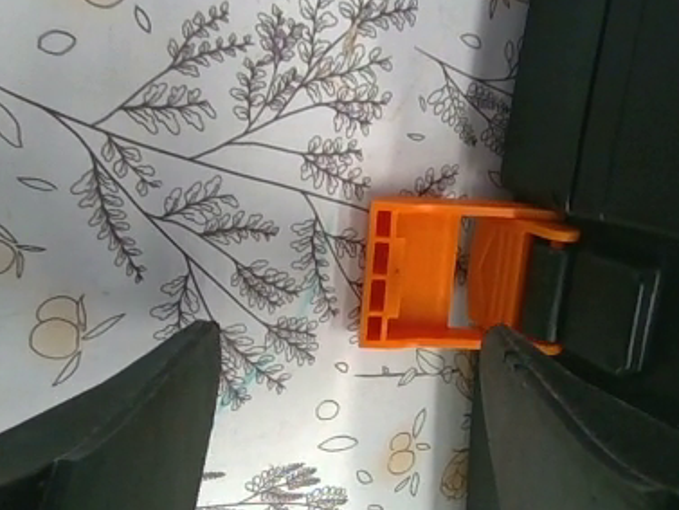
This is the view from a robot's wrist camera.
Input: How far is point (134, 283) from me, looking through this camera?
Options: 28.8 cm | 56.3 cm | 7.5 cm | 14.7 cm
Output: 14.7 cm
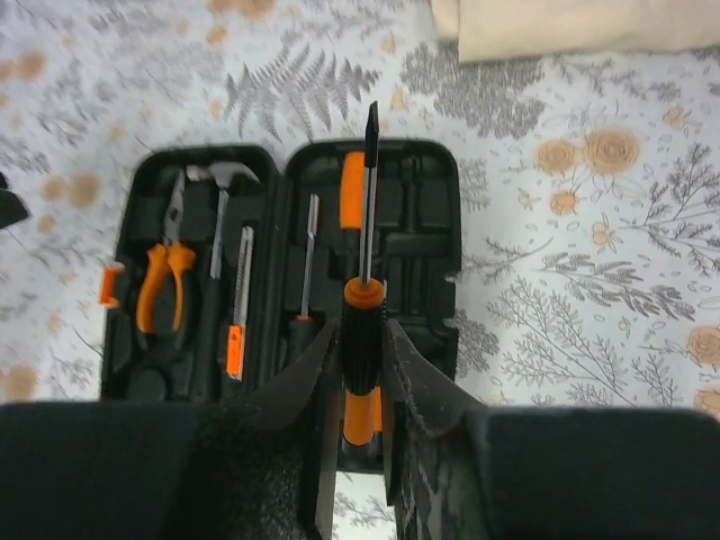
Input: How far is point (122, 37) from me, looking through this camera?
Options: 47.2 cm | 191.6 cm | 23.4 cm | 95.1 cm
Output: 47.2 cm
